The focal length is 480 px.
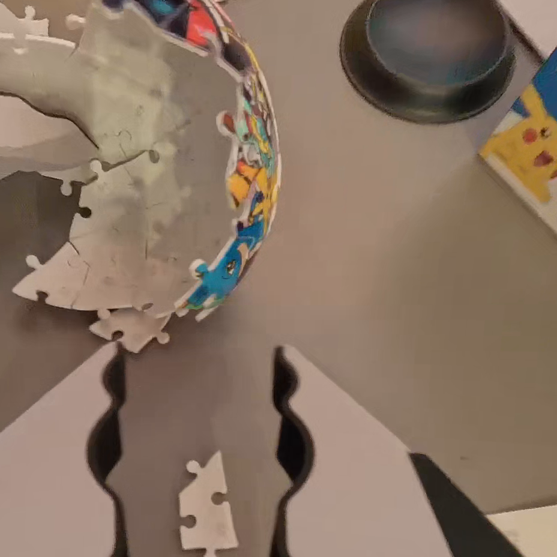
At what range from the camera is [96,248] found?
0.230m

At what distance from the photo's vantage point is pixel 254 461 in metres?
0.202

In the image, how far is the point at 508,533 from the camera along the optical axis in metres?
0.201

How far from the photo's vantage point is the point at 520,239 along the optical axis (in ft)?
0.883

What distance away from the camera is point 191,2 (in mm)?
142

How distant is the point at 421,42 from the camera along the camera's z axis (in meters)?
0.299

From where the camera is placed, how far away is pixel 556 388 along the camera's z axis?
236 millimetres

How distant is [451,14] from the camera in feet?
1.013
